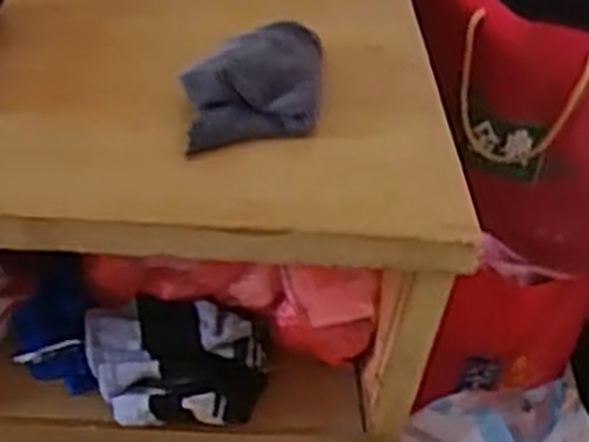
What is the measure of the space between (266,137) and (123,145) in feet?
0.300

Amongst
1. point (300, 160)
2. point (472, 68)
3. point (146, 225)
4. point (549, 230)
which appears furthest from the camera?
point (549, 230)

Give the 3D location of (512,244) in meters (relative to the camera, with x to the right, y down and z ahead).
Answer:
(0.204, 0.022, 0.978)

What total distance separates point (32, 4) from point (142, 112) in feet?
0.472

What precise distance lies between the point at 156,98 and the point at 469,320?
0.486m

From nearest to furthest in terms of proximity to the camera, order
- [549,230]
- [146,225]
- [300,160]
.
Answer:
[146,225], [300,160], [549,230]

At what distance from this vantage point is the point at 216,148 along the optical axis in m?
0.647

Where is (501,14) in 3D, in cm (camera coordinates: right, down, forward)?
(16.1, -16.0, 80.5)

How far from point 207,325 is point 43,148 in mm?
194

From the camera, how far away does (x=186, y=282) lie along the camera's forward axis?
2.564ft

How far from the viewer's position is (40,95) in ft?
2.230

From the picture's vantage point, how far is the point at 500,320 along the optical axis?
1.038 metres

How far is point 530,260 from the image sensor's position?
988 millimetres

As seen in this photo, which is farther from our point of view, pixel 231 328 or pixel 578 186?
pixel 578 186

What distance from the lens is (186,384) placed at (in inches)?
29.44

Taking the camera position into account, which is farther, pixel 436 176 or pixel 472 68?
pixel 472 68

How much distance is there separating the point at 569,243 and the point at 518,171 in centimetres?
10.7

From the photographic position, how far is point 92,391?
0.768 meters

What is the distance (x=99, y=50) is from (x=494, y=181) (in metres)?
0.386

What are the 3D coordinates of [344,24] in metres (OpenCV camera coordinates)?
(0.038, -0.148, 0.773)

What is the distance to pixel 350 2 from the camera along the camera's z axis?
2.603ft

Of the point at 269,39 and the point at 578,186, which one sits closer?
the point at 269,39

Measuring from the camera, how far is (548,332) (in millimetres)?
1051
